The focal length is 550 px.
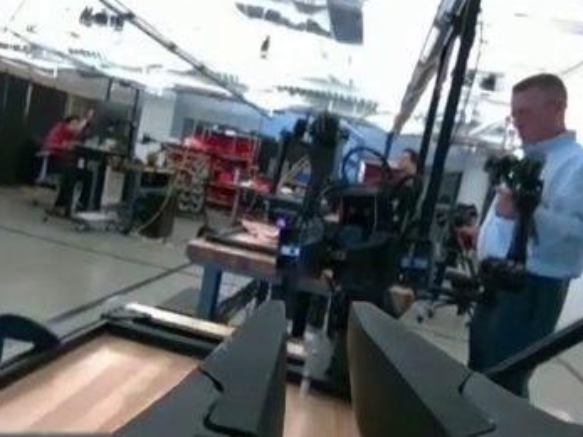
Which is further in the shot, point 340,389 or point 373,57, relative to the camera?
point 373,57

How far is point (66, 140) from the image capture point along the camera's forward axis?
5.739 meters

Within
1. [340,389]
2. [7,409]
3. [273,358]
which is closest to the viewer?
[273,358]

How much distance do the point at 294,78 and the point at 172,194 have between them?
1742mm

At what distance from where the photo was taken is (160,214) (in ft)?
18.764

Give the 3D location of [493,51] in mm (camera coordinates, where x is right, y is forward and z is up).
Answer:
(1856, 5103, 1539)

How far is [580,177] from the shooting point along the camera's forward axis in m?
1.937

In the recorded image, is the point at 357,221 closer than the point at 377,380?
No

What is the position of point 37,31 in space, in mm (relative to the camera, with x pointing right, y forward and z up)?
(-2628, 5584, 1937)

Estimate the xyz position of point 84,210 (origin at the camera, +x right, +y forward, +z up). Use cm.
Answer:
(-222.7, 579.6, 7.9)

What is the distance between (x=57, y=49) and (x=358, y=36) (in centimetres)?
311.6

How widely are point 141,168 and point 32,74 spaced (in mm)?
1490

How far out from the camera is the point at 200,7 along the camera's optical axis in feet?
18.619

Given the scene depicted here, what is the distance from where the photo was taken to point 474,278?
67.8cm

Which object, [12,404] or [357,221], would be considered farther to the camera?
[357,221]

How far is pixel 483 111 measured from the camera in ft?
17.411

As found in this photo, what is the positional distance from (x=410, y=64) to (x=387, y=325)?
5724 mm

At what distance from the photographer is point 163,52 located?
5.770m

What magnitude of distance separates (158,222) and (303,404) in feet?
17.329

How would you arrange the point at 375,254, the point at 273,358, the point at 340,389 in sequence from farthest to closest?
the point at 340,389, the point at 375,254, the point at 273,358

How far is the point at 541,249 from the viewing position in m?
1.916

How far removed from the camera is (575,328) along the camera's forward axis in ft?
2.388

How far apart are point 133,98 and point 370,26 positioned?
2.576 metres
